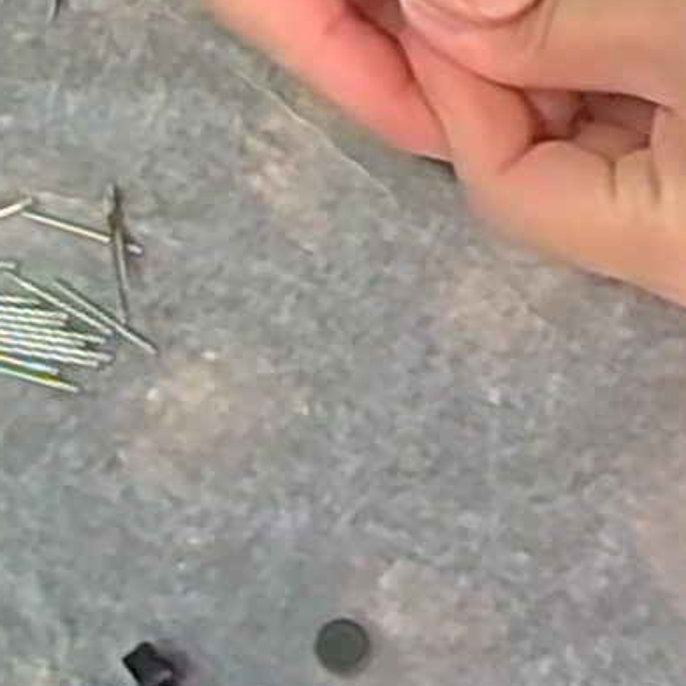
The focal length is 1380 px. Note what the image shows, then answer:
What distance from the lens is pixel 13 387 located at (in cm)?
24.8

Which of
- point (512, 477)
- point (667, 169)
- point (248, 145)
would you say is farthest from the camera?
point (248, 145)

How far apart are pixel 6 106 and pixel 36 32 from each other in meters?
0.02

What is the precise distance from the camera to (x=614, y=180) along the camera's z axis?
221 millimetres

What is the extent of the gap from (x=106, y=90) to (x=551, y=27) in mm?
92

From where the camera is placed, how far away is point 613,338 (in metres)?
0.25

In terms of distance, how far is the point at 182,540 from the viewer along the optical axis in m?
0.24

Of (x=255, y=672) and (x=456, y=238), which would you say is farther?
(x=456, y=238)

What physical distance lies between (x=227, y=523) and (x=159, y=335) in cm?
3.8

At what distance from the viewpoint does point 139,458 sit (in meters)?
0.24

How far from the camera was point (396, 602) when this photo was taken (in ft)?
0.76

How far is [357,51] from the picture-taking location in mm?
241

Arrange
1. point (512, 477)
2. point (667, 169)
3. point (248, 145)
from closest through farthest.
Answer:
point (667, 169)
point (512, 477)
point (248, 145)

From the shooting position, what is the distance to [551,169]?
0.743ft

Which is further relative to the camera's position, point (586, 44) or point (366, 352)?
point (366, 352)

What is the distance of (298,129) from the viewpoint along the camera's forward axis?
0.875 ft

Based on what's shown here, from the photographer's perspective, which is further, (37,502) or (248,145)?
(248,145)

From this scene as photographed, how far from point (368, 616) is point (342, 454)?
2.9cm

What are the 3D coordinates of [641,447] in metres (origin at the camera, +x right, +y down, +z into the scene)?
(0.051, 0.018, 0.238)

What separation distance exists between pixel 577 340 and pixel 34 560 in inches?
4.06

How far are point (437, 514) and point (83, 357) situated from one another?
0.07 metres

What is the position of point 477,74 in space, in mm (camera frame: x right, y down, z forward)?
(23, -45, 235)

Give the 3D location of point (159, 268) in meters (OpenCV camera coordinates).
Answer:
(-0.034, -0.014, 0.255)
